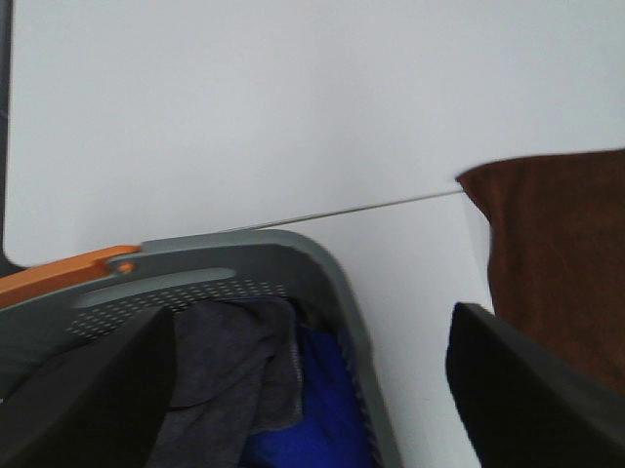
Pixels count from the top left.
blue cloth position in the image:
(312, 410)
range to the dark grey cloth seen at (226, 362):
38.2 centimetres
